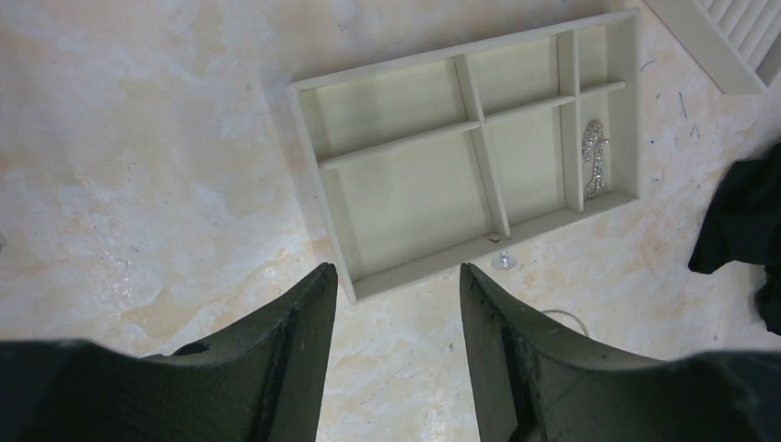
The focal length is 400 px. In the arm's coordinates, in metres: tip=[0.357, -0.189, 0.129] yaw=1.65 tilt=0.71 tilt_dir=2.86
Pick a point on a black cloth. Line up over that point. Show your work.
Black cloth: pixel (741, 225)
Spot straight below the gripper: (345, 215)
Gap right in the picture ≈ 0.344 m
Gap up in the picture ≈ -0.024 m
Picture right, in the arm's axes = (cos(yaw), sin(yaw)) = (cos(1.65), sin(1.65)) = (-0.079, 0.997)
Picture up, in the arm's axes = (-sin(yaw), cos(yaw)) = (-0.997, -0.079)
Move = gap right * picture right + gap up * picture up = 0.344 * (-0.079, 0.997) + (-0.024) * (-0.997, -0.079) = (-0.003, 0.345) m
Target = tip + move = (0.357, -0.189) + (-0.003, 0.345) = (0.354, 0.156) m
Distance to move = sqrt((-0.003)^2 + 0.345^2) = 0.345 m
Already lined up (within 0.02 m)? 0.345 >= 0.02, so no
